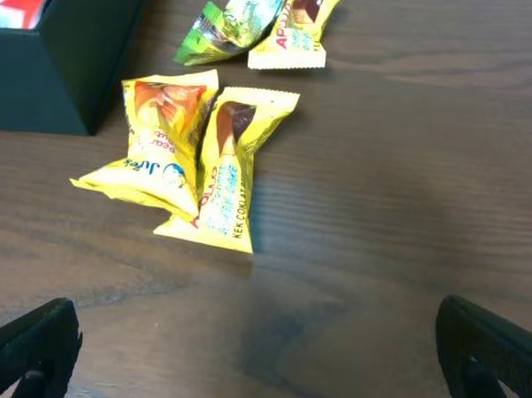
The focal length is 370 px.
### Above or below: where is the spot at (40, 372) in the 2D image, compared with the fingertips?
below

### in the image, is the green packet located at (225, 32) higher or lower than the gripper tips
higher

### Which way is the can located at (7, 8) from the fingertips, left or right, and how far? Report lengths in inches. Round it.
5 in left

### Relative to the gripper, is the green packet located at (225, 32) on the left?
yes

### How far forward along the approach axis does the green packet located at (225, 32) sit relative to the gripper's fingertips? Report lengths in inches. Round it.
~8 in

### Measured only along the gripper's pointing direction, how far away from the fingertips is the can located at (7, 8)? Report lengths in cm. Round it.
~14 cm

